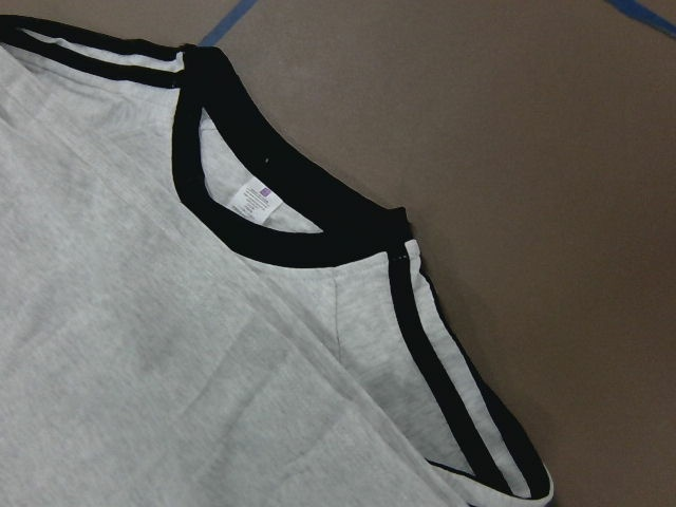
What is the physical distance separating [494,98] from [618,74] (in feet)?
0.214

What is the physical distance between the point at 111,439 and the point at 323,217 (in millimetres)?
173

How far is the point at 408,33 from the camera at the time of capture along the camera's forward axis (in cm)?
29.4

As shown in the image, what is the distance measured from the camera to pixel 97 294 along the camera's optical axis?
296 millimetres

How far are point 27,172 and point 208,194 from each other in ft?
0.430

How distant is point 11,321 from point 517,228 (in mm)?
310

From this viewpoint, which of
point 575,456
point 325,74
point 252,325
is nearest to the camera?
point 575,456

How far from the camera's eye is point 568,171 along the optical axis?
0.258 meters

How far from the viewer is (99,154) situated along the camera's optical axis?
320 mm

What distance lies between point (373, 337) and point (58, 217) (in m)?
0.217

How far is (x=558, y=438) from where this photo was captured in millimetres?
234

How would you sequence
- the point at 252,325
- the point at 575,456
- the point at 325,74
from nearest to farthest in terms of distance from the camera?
the point at 575,456
the point at 252,325
the point at 325,74

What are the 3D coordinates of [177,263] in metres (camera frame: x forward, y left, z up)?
(0.287, 0.095, -0.007)

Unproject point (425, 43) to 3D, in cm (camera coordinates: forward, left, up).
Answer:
(29.0, -5.1, 12.4)

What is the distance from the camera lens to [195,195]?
295 millimetres

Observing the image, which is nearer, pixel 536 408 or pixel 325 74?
pixel 536 408

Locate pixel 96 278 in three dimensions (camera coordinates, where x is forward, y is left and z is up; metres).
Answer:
(0.299, 0.149, -0.016)

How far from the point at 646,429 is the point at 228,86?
0.296m

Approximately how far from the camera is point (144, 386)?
27.7cm

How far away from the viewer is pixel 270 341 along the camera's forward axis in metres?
0.266

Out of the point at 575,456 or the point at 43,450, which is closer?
the point at 575,456

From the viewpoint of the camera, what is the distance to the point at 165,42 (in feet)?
1.074

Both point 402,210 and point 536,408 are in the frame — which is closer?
point 536,408
